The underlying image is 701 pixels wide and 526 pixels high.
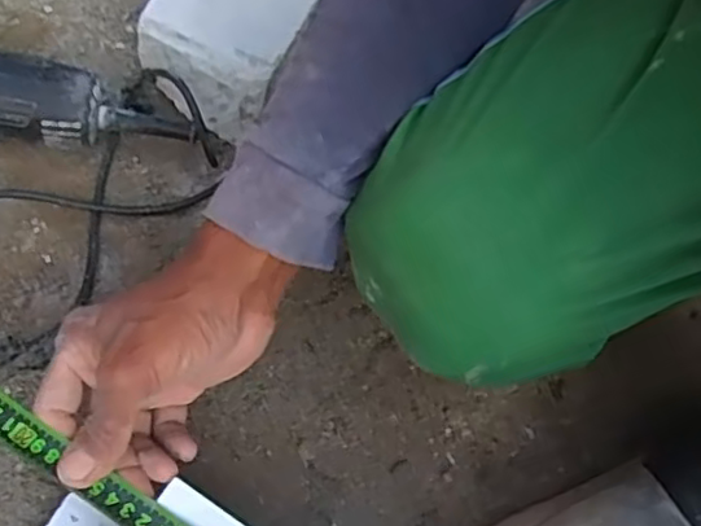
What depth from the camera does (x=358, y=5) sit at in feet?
1.260

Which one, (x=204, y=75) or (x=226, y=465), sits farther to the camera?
(x=204, y=75)

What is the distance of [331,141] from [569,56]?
113mm

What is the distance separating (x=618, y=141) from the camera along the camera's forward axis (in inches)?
13.64

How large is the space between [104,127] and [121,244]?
90 mm

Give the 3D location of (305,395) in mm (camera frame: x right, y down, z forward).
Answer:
(-32, 92, 523)

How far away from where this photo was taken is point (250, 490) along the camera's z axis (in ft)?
1.563

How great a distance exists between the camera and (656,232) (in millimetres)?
358

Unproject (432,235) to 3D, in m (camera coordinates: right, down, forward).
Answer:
(0.035, -0.011, 0.350)

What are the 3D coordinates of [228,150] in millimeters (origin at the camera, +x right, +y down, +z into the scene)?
(-99, -88, 613)

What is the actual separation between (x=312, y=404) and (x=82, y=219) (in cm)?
21.9

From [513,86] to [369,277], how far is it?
0.355 ft

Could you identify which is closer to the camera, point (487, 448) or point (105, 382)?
point (105, 382)

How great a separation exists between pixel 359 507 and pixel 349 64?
27.8 centimetres

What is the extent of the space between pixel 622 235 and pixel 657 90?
6.1 centimetres

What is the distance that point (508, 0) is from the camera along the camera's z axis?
0.401 m

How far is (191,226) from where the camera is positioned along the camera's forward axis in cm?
56.7

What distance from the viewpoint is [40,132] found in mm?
546

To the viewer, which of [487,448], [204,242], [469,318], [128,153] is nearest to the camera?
[469,318]

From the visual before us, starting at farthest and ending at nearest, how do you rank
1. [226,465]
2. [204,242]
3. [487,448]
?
[487,448], [226,465], [204,242]

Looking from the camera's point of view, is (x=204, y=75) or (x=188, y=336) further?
(x=204, y=75)

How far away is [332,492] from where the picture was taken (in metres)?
0.494

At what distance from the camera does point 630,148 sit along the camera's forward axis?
34.7 cm
